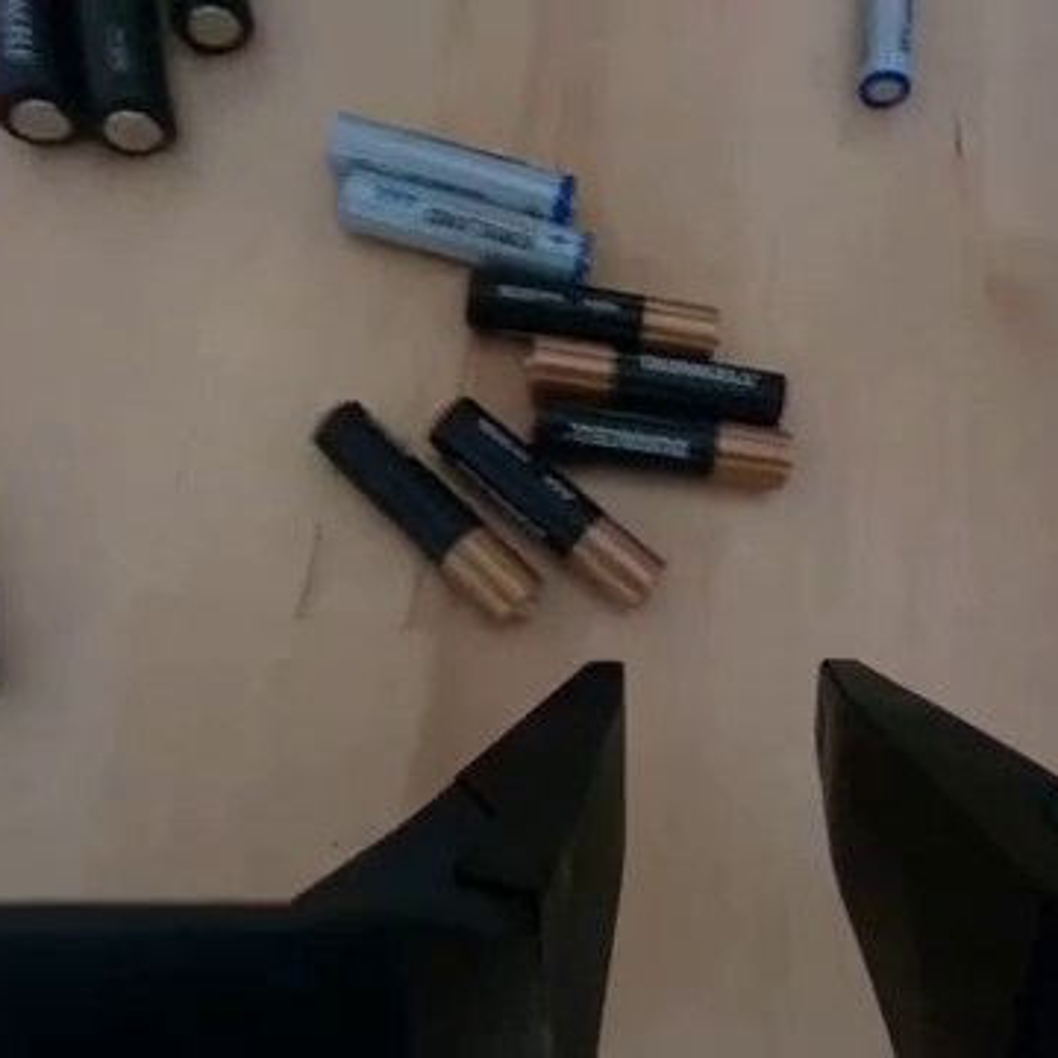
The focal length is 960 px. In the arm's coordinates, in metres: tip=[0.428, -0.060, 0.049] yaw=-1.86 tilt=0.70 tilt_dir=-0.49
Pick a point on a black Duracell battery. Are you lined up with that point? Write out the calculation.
Black Duracell battery: at (133, 127)
Spot straight below the gripper: (648, 749)
Offset right in the image: about -0.088 m
Offset up in the image: about 0.098 m
Image right, in the arm's axes = (cos(yaw), sin(yaw)) = (cos(-1.86), sin(-1.86)) = (-0.285, -0.958)
Image up, in the arm's axes = (-sin(yaw), cos(yaw)) = (0.958, -0.285)
Move = offset right * image right + offset up * image up = -0.088 * (-0.285, -0.958) + 0.098 * (0.958, -0.285) = (0.119, 0.056) m
New position = tip + move = (0.428, -0.060) + (0.119, 0.056) = (0.547, -0.004) m
Length of the move = sqrt(0.119^2 + 0.056^2) = 0.132 m
Lined up (within 0.02 m)? 0.132 >= 0.02, so no
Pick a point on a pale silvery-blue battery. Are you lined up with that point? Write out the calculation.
Pale silvery-blue battery: at (886, 89)
Spot straight below the gripper: (648, 749)
Offset right in the image: about 0.046 m
Offset up in the image: about 0.125 m
Image right, in the arm's axes = (cos(yaw), sin(yaw)) = (cos(-1.86), sin(-1.86)) = (-0.285, -0.958)
Image up, in the arm's axes = (-sin(yaw), cos(yaw)) = (0.958, -0.285)
Move = offset right * image right + offset up * image up = 0.046 * (-0.285, -0.958) + 0.125 * (0.958, -0.285) = (0.107, -0.080) m
New position = tip + move = (0.428, -0.060) + (0.107, -0.080) = (0.535, -0.140) m
Length of the move = sqrt(0.107^2 + (-0.080)^2) = 0.134 m
Lined up (within 0.02 m)? 0.134 >= 0.02, so no
